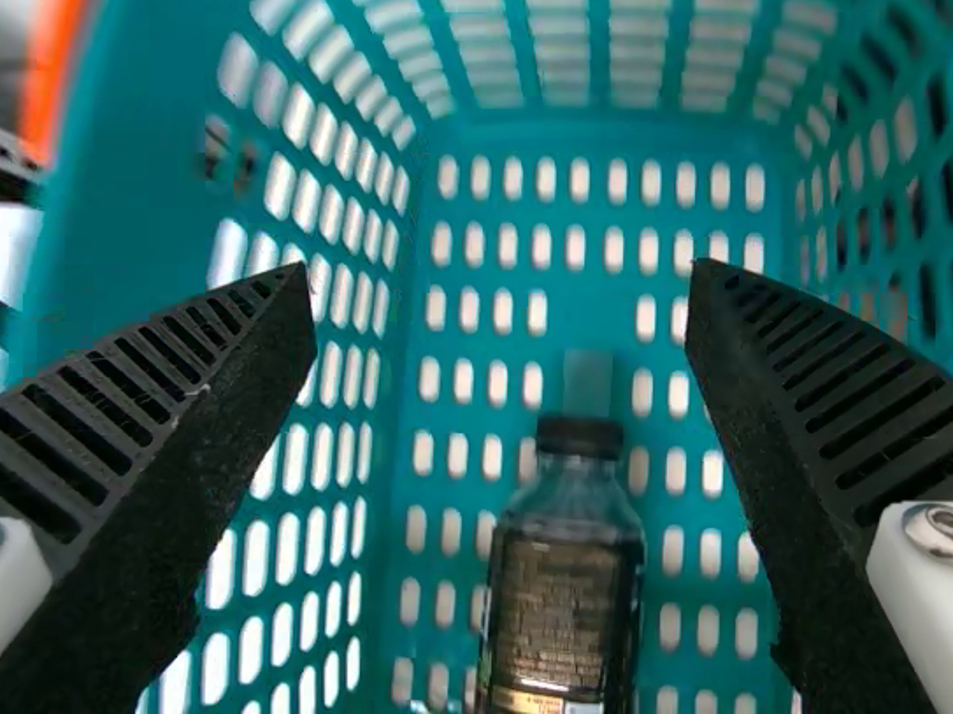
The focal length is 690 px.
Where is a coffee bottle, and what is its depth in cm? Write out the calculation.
Position in the image: (560, 607)
Edge pixels: (491, 561), (642, 573)
Apparent size = √((642 − 491)² + (573 − 561)²) = 151 px
True size ≈ 6.1 cm
Depth = focal length × true size ÷ apparent size = 690 × 6.1 ÷ 151 = 27.9 cm
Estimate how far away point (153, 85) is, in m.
0.192
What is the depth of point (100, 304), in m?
0.176
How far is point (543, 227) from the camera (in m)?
0.365
